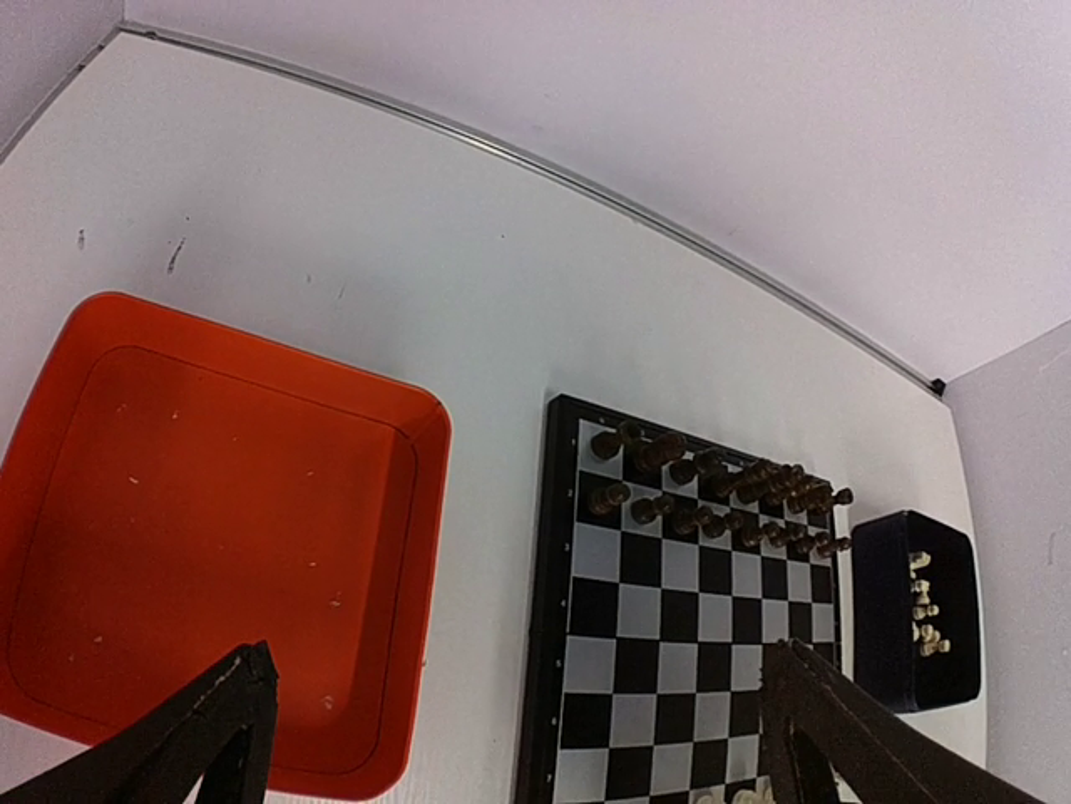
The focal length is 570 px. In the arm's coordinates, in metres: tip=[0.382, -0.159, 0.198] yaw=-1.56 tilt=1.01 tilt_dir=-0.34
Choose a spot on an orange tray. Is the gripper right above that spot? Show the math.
Orange tray: at (218, 486)
Where the gripper would land: (326, 660)
Error right in the image ≈ -0.063 m
Error up in the image ≈ 0.076 m
Image right, in the arm's axes = (cos(yaw), sin(yaw)) = (cos(-1.56), sin(-1.56)) = (0.011, -1.000)
Image up, in the arm's axes = (-sin(yaw), cos(yaw)) = (1.000, 0.011)
Move = error right * image right + error up * image up = -0.063 * (0.011, -1.000) + 0.076 * (1.000, 0.011) = (0.075, 0.064) m
New position = tip + move = (0.382, -0.159) + (0.075, 0.064) = (0.457, -0.095) m
Length of the move = sqrt(0.075^2 + 0.064^2) = 0.099 m
Lined up (within 0.02 m)? 0.099 >= 0.02, so no
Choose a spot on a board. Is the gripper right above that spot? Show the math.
Board: at (656, 618)
Where the gripper would land: (326, 660)
Error right in the image ≈ 0.184 m
Error up in the image ≈ 0.028 m
Image right, in the arm's axes = (cos(yaw), sin(yaw)) = (cos(-1.56), sin(-1.56)) = (0.011, -1.000)
Image up, in the arm's axes = (-sin(yaw), cos(yaw)) = (1.000, 0.011)
Move = error right * image right + error up * image up = 0.184 * (0.011, -1.000) + 0.028 * (1.000, 0.011) = (0.030, -0.184) m
New position = tip + move = (0.382, -0.159) + (0.030, -0.184) = (0.412, -0.343) m
Length of the move = sqrt(0.030^2 + (-0.184)^2) = 0.186 m
Lined up (within 0.02 m)? 0.186 >= 0.02, so no
